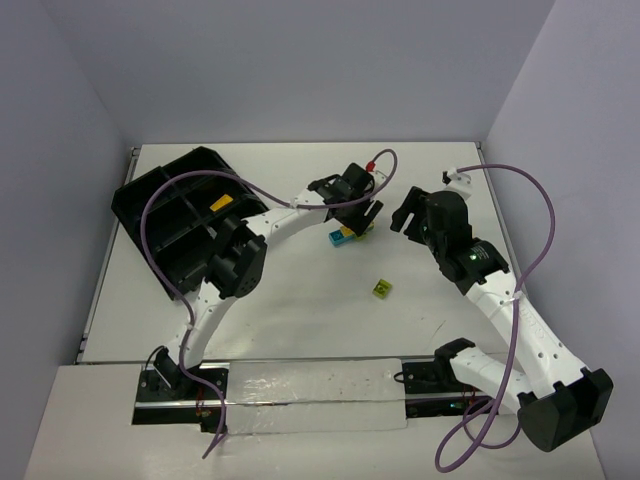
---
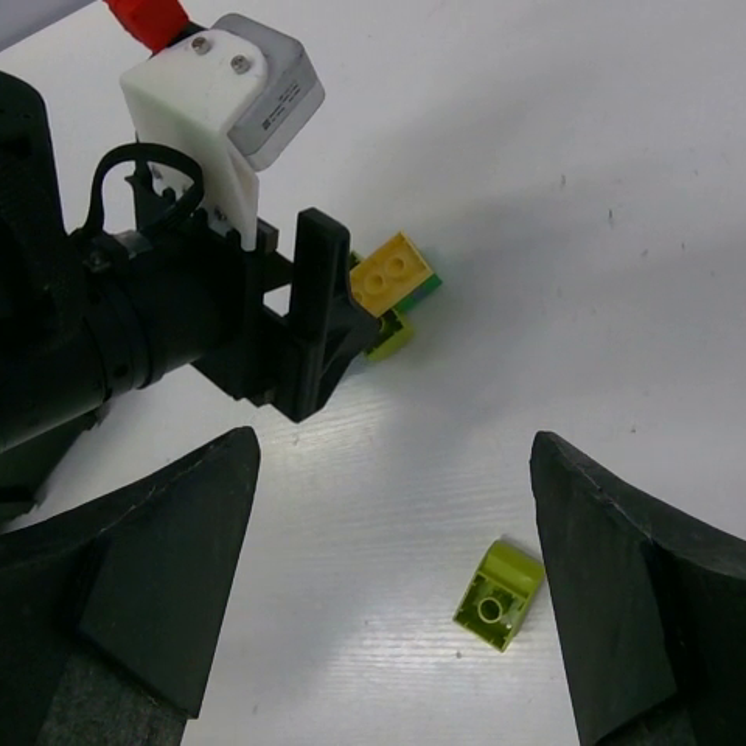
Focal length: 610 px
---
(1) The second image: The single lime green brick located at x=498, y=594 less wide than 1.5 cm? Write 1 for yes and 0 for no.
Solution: 0
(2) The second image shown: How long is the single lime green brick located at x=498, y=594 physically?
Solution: ~5.5 cm.
